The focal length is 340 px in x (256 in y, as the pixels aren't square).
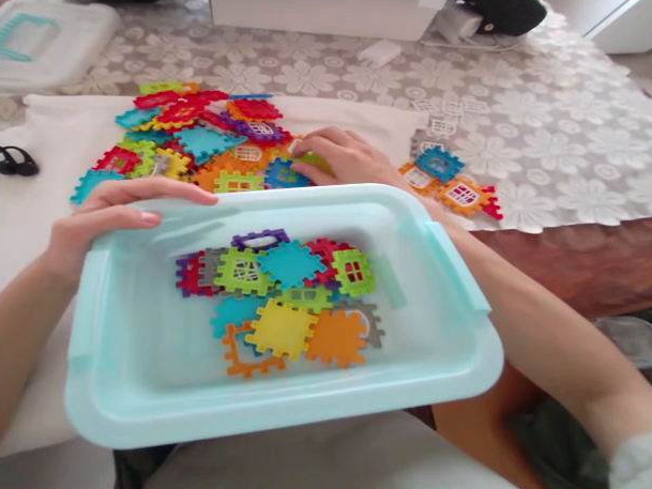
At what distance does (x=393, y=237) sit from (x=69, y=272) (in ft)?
0.82

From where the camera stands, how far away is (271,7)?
0.46 m

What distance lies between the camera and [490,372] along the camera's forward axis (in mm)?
228

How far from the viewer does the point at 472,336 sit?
0.24m

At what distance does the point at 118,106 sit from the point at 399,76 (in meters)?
0.41

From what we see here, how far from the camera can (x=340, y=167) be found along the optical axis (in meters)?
0.33

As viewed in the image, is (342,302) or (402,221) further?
(342,302)

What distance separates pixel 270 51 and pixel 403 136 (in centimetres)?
27.1

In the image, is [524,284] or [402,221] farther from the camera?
[524,284]

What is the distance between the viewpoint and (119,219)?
0.20 m

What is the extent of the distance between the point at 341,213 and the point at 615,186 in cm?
40.9

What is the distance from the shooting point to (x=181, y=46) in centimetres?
41.6

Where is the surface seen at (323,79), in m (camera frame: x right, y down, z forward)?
(0.001, -0.322, 0.456)

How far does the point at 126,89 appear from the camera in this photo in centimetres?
36.7

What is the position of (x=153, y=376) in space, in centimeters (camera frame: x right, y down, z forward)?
(-13.2, 13.0, 27.0)

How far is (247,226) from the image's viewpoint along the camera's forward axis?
294 millimetres

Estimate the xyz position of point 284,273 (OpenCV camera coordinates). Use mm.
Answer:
(-38, 33, 316)

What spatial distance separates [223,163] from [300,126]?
13.2 centimetres

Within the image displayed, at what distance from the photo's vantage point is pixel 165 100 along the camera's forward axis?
336 millimetres

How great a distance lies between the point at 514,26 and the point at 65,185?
0.73 m
